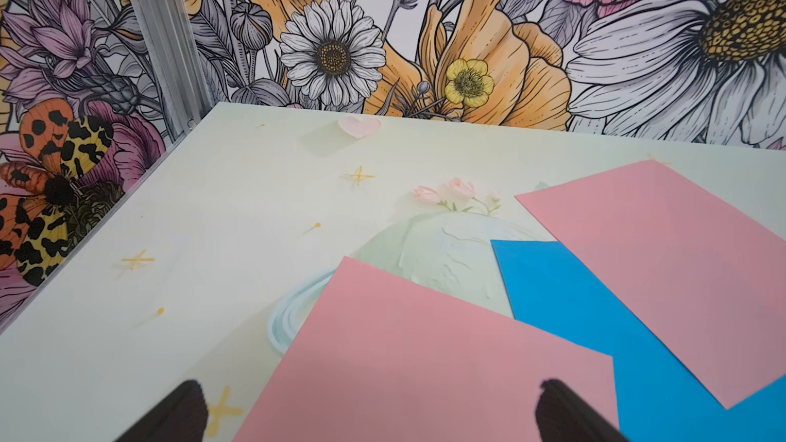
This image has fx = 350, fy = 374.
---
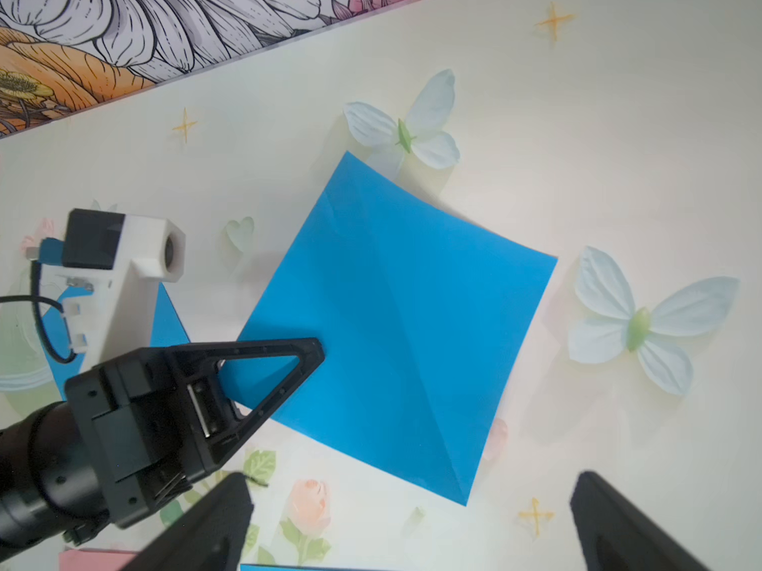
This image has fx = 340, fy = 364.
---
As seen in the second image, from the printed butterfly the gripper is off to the left.
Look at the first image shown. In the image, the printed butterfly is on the left.
